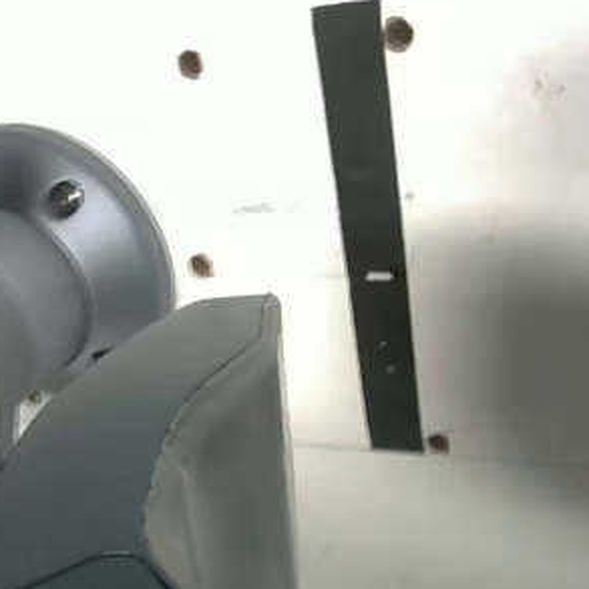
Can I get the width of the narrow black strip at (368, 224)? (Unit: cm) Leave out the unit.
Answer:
1.8
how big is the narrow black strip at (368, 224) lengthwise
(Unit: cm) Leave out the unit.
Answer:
14.7
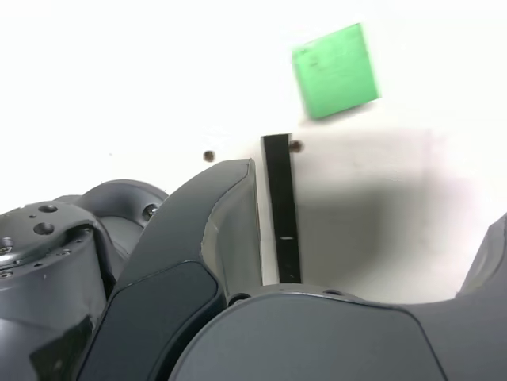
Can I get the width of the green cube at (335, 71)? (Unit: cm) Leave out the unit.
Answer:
3.9
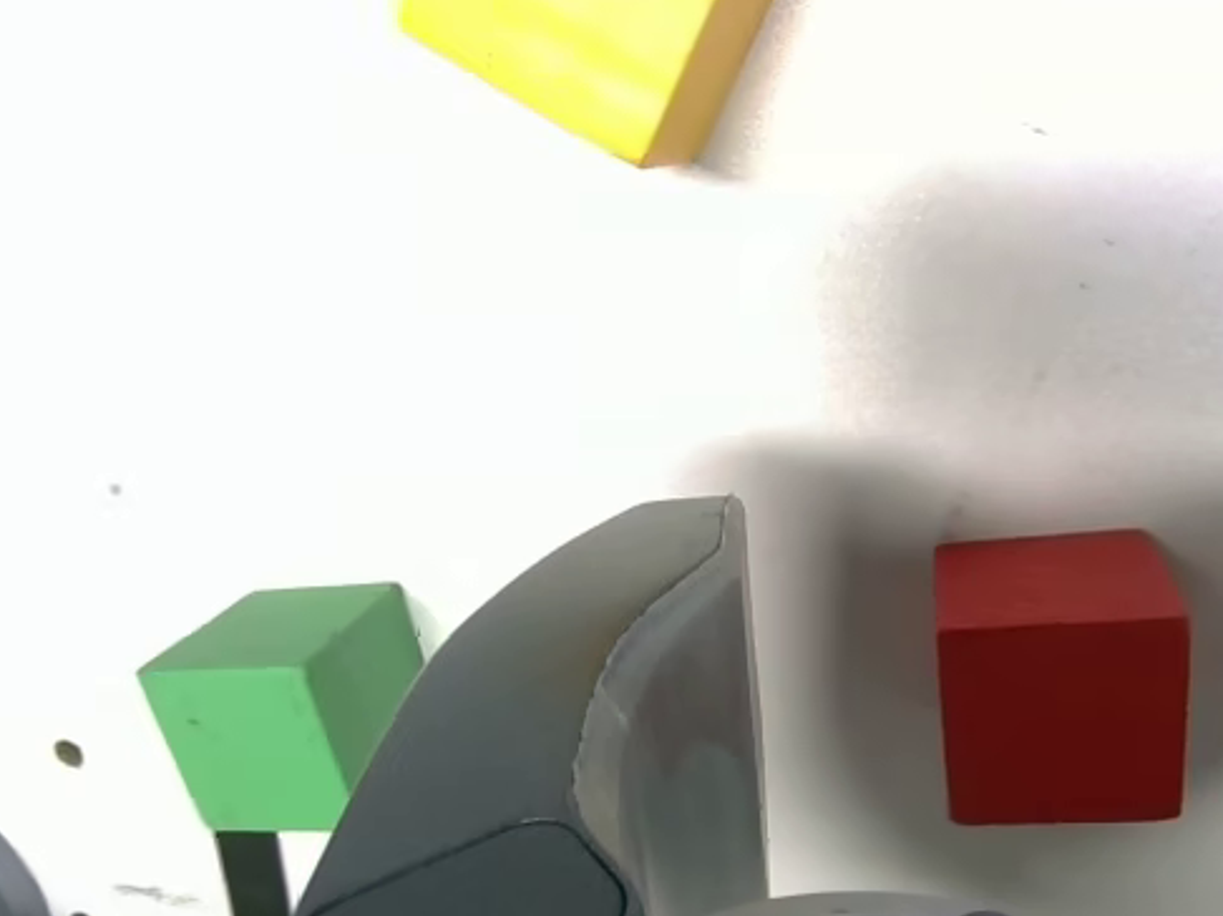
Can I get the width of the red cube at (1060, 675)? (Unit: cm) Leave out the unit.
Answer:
4.0
